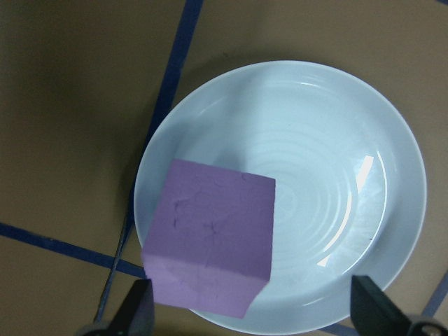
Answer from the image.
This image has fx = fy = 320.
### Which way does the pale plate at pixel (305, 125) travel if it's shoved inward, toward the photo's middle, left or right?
Left

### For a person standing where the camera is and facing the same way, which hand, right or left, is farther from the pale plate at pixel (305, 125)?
Left

